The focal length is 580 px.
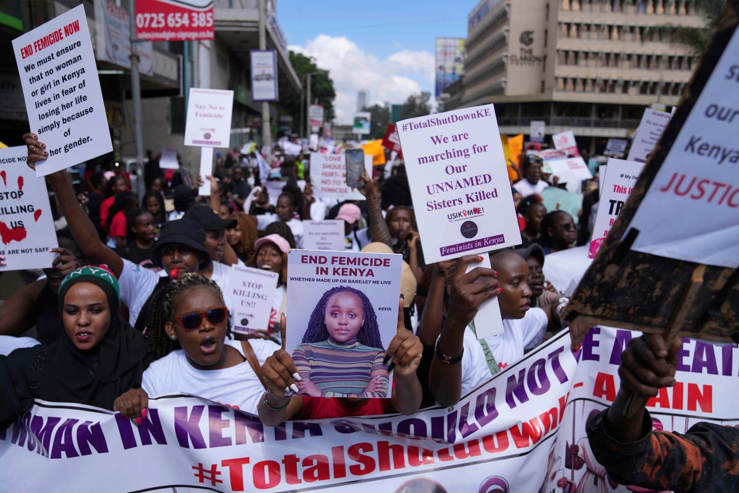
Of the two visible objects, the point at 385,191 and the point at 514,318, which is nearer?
the point at 514,318

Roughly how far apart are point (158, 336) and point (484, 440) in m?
1.69

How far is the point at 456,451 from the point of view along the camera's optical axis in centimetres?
239

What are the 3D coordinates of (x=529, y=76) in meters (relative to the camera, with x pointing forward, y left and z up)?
(67.44, -18.67, 19.82)

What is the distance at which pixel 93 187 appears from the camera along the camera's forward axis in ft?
37.4

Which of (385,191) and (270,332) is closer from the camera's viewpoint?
(270,332)

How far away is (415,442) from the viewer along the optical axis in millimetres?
2385

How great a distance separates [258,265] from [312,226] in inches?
47.1

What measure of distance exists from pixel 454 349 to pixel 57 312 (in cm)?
222

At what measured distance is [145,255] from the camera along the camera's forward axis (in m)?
4.91

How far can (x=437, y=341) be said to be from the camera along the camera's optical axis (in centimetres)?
227

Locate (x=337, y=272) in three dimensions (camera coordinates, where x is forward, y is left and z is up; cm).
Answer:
(208, 12, -9)

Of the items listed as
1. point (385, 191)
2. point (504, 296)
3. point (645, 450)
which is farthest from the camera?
point (385, 191)

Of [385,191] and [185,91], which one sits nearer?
[385,191]

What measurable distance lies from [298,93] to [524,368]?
77.4m

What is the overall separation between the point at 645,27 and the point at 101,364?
71053mm

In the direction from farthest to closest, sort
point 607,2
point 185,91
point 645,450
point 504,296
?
1. point 607,2
2. point 185,91
3. point 504,296
4. point 645,450

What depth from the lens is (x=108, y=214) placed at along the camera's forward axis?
744 cm

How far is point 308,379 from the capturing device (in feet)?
6.75

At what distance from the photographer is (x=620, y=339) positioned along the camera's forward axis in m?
2.70

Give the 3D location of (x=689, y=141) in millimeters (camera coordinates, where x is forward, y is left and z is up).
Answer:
(1294, -717, 235)

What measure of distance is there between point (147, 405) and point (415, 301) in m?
1.82

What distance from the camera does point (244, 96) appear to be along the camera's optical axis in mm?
38188
